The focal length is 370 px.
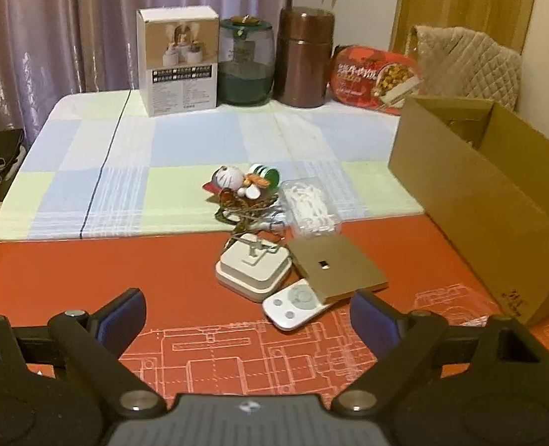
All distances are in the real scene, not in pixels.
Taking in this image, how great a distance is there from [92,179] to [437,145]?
47.3 cm

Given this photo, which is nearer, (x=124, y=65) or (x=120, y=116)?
(x=120, y=116)

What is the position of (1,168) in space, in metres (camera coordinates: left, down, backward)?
(1.087, -0.205, -1.187)

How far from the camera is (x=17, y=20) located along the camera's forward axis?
3.584 feet

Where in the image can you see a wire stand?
[244,203]

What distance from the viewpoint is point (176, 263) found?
0.391m

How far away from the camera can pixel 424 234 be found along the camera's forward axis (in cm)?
46.9

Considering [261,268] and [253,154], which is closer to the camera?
[261,268]

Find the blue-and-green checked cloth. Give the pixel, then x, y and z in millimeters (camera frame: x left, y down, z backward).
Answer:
(158,165), at (168, -83, -521)

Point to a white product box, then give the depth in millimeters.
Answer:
(181,61), 589 millimeters

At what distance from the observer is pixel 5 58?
1183mm

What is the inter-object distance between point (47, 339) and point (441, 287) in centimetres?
40.8

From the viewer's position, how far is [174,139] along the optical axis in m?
0.581

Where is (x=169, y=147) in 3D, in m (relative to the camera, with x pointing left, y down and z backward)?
(0.164, -0.119, -0.562)

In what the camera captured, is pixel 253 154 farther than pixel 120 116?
No

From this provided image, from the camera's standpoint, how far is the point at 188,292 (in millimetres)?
364

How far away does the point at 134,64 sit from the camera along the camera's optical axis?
1376 millimetres

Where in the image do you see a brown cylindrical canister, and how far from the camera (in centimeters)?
(305, 56), 65.6 centimeters

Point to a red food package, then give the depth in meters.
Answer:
(375, 78), 0.714 meters

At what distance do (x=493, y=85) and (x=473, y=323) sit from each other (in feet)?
2.572

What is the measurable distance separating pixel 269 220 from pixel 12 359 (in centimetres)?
39.9

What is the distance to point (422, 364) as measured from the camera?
0.250 feet

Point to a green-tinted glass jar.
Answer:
(246, 61)
